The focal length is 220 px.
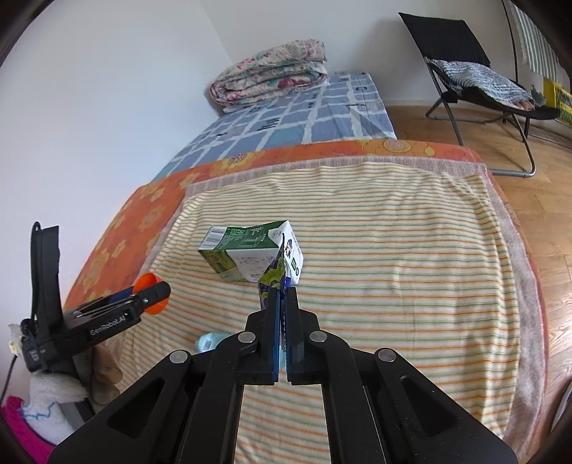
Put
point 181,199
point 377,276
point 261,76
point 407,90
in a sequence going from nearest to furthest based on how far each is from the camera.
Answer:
1. point 377,276
2. point 181,199
3. point 261,76
4. point 407,90

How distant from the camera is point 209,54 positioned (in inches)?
43.57

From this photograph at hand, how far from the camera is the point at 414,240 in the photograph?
234mm

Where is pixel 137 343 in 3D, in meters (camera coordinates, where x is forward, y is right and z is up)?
(0.254, -0.222, -0.164)

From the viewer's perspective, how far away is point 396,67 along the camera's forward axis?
3.443 ft

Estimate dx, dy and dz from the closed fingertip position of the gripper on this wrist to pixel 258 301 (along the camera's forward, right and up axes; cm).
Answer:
(12.1, -2.9, -4.0)

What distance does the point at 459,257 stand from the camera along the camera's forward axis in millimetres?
195

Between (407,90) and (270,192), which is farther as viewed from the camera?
(407,90)

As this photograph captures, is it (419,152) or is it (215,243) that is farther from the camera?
(419,152)

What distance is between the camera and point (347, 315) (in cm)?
20.8

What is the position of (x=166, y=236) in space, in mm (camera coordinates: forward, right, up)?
(418, -242, 0)

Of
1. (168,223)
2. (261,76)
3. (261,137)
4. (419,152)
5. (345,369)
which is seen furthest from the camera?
(261,76)

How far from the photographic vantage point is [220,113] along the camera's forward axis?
1.291 metres

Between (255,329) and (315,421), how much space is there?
15.1 cm

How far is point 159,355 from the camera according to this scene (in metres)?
0.235

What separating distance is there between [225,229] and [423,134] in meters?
1.224

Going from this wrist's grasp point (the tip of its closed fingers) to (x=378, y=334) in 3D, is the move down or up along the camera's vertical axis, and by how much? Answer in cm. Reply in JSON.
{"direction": "down", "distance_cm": 5.9}

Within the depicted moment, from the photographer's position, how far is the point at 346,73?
1198 millimetres

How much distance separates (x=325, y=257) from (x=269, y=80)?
1.246 m

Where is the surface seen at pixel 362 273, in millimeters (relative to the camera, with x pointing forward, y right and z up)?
(231, 90, -41)

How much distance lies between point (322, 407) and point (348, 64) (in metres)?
1.779

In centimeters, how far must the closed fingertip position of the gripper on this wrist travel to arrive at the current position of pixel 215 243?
13.8

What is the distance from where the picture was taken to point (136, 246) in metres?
0.466

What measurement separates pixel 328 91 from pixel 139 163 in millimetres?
983

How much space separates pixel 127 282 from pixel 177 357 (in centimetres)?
44.5

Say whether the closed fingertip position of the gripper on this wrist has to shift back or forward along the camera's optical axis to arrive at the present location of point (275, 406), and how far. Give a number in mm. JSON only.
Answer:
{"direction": "forward", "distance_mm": 37}

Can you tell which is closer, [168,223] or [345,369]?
[345,369]
